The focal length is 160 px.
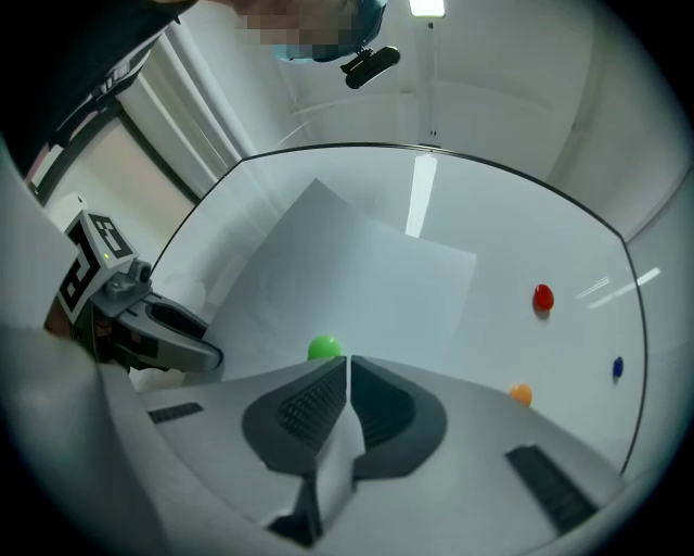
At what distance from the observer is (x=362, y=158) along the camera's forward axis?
0.899 feet

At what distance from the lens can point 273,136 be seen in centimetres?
125.7

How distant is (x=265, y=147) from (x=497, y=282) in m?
1.91

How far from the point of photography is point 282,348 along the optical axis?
153mm

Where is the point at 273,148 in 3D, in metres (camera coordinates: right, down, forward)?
(-0.746, -1.269, 1.328)

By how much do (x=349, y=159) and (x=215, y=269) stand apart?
0.31 metres

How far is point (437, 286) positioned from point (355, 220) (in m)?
0.13

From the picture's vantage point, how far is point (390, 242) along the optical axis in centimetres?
18.3

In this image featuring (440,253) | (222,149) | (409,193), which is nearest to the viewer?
(440,253)

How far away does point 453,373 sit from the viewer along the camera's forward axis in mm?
116

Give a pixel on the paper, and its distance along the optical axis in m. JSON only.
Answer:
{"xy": [358, 283], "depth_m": 0.169}

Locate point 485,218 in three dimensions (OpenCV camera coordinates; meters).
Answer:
(0.182, -0.073, 0.173)

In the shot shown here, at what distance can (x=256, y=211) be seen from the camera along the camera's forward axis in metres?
0.26

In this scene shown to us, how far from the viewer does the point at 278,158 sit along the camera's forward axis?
35.4 centimetres

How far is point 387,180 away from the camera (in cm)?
23.1

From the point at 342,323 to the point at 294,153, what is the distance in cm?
41.5

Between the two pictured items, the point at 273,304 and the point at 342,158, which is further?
the point at 342,158

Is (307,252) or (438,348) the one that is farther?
(307,252)

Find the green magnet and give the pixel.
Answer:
(323, 348)
